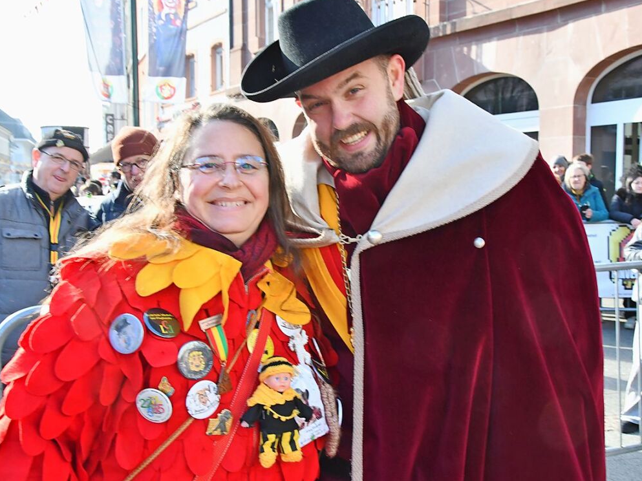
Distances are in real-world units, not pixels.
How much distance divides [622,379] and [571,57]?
5602 millimetres

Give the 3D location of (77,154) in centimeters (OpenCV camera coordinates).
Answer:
(-159, -56, 386)

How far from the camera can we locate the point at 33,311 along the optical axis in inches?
91.0

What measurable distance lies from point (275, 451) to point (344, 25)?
129 centimetres

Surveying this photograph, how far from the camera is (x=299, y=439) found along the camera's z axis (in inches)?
62.7

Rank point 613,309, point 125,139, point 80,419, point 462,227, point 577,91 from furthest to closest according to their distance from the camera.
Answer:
1. point 577,91
2. point 613,309
3. point 125,139
4. point 462,227
5. point 80,419

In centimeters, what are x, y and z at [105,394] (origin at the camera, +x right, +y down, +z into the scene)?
(-53, 38, 145)

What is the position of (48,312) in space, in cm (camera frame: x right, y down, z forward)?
(-69, 18, 148)

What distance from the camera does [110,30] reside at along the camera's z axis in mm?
10087

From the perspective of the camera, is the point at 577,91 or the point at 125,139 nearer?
the point at 125,139

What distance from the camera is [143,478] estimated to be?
4.79 feet

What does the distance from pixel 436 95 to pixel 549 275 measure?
2.38ft

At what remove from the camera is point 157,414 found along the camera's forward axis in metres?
1.48

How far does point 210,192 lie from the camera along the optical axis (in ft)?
5.54

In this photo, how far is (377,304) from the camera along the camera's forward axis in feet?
5.72

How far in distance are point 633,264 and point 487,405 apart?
2387mm

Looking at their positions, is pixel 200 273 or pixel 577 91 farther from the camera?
pixel 577 91

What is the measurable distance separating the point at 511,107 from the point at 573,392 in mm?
9372

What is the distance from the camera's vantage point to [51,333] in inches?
57.0

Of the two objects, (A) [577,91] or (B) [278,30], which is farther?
(A) [577,91]

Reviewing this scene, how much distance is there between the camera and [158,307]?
156 cm

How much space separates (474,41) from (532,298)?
916cm

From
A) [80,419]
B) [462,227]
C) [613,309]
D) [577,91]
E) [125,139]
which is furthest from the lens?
[577,91]
